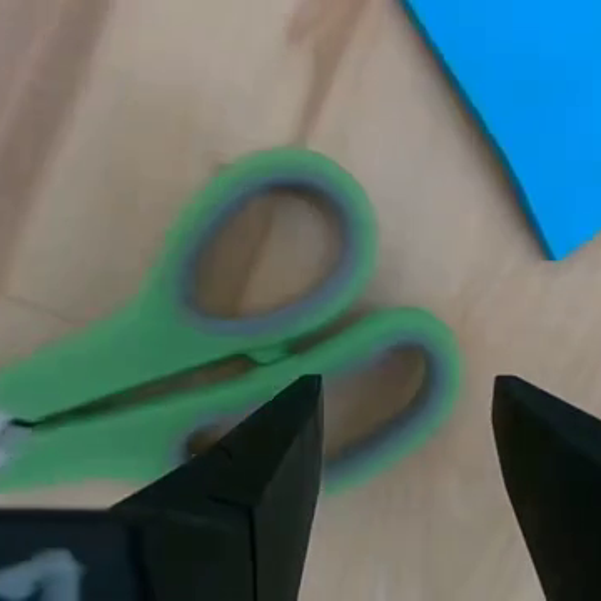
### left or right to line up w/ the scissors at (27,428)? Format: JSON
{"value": "left"}

